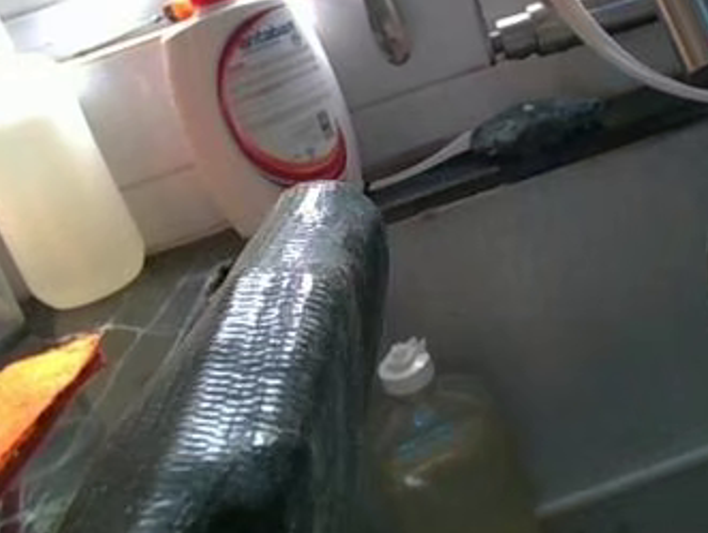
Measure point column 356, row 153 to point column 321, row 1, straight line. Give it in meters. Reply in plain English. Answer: The distance of point column 356, row 153 from point column 321, row 1 is about 0.095m.
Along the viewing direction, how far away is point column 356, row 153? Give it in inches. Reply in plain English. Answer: Point column 356, row 153 is at a depth of 19.9in.
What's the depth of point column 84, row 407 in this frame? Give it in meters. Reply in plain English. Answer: From the viewpoint of this photo, point column 84, row 407 is 0.392m away.
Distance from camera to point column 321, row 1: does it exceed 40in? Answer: no
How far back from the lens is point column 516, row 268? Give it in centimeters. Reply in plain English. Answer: The estimated depth of point column 516, row 268 from the camera is 48.1cm.
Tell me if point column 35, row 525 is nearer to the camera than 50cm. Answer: yes
